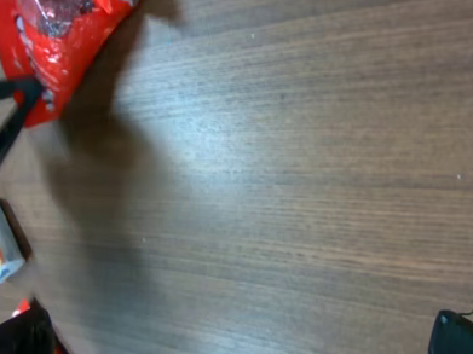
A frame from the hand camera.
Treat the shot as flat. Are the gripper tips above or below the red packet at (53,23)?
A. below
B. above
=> A.
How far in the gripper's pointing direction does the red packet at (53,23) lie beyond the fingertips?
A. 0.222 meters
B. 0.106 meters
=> A.
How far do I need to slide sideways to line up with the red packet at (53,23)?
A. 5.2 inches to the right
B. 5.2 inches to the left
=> B.
